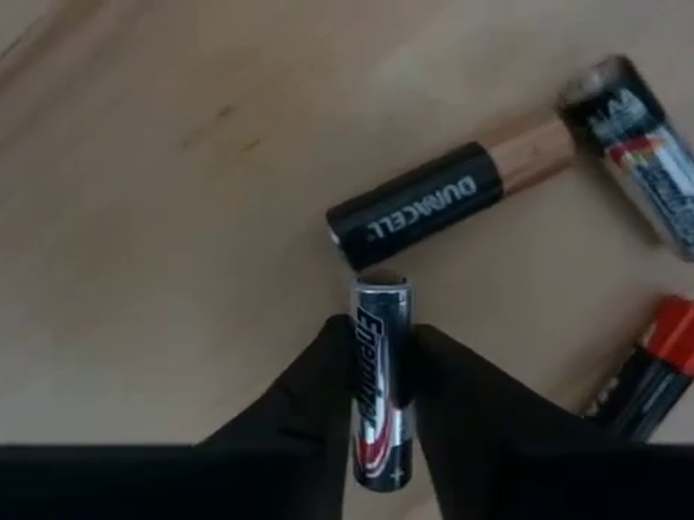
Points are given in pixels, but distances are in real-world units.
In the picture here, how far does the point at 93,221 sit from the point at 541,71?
90mm

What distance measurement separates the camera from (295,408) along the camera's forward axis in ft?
0.214

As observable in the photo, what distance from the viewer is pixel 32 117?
3.12 inches

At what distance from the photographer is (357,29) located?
0.275 feet

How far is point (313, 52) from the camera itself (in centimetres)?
8.4

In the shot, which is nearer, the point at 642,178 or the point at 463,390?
the point at 463,390

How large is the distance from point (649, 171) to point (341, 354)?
0.069 meters

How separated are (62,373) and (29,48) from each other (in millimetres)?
62

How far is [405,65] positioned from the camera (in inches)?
3.43

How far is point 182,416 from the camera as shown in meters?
0.102

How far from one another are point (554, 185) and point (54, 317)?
105 millimetres

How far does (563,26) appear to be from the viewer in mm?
90

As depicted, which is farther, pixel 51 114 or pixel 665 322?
pixel 665 322

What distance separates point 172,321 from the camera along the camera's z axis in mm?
95

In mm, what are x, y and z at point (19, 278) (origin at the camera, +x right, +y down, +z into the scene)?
(-63, 3, 87)

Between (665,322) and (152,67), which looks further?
(665,322)

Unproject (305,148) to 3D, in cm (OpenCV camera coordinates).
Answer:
(-0.8, -2.1, 8.9)

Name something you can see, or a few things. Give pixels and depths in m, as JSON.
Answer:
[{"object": "silver-and-black battery", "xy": [379, 379], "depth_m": 0.091}, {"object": "black-and-copper battery", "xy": [451, 202], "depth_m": 0.085}]
